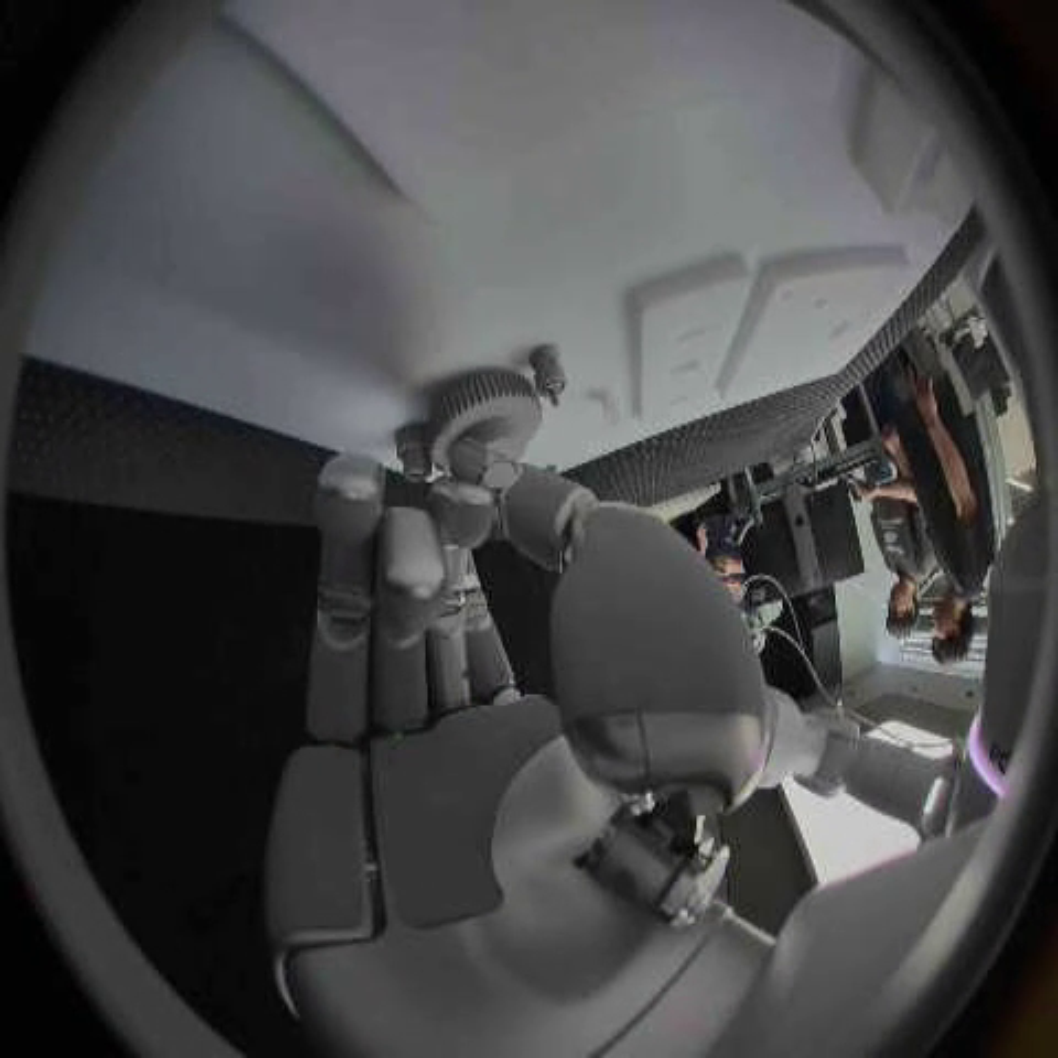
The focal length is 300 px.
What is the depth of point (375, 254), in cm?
6.3
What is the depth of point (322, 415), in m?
0.113
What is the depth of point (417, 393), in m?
0.125
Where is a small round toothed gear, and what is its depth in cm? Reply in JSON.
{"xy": [497, 408], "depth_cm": 12.5}
